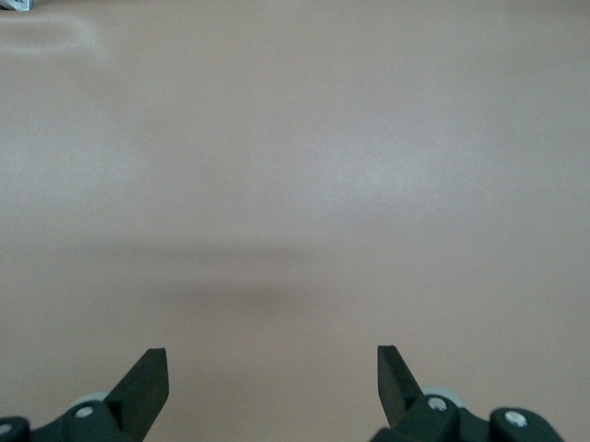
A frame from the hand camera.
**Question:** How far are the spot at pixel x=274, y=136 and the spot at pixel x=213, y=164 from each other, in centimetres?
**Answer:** About 12.0 cm apart.

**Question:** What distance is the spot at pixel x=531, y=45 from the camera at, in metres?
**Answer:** Somewhere near 0.586 m.

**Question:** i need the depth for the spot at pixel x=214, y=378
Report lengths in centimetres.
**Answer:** Approximately 66.3 cm.

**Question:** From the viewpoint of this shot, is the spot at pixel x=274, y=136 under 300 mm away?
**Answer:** no

